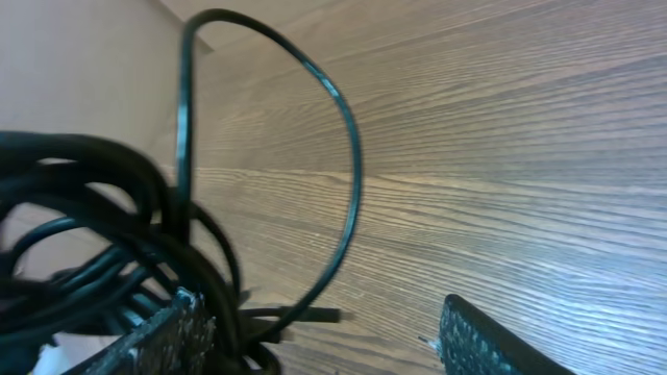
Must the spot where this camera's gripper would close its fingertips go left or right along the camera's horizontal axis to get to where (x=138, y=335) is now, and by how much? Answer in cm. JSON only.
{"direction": "left", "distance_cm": 3.7}

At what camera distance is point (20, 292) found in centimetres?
9.7

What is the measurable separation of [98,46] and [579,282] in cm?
104.1

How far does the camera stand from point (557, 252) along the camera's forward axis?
253 mm

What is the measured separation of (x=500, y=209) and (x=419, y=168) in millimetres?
96

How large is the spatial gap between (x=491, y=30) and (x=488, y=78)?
0.073 m

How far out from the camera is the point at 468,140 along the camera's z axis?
1.121ft

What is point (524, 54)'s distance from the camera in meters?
0.349

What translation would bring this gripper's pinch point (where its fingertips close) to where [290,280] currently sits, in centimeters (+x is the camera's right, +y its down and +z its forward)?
(-4.7, 7.7, 30.4)

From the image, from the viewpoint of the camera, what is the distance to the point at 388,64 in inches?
18.67

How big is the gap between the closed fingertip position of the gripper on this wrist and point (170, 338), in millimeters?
42

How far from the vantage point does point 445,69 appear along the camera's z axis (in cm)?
40.5

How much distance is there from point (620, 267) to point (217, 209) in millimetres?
514

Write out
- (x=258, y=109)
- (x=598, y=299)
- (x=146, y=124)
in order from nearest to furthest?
(x=598, y=299) < (x=258, y=109) < (x=146, y=124)

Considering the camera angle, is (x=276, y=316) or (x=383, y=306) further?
(x=276, y=316)

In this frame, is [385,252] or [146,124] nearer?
[385,252]

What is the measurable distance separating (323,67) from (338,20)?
0.115 meters

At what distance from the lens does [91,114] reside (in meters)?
0.830

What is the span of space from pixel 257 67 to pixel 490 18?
0.489 m

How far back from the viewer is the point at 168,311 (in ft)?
0.251

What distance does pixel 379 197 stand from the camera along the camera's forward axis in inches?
14.81

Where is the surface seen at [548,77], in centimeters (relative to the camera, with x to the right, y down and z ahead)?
(20.9, -10.4, 32.2)

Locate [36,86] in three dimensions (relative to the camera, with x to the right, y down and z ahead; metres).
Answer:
(-0.658, -0.222, 0.750)

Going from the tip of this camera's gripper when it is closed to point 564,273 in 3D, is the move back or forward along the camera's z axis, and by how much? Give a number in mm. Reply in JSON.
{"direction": "forward", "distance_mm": 150}

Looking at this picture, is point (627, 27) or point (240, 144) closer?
point (627, 27)

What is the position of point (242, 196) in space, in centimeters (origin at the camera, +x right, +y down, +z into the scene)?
(-14.1, 1.7, 53.9)

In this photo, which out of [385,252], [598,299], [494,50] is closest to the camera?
[598,299]
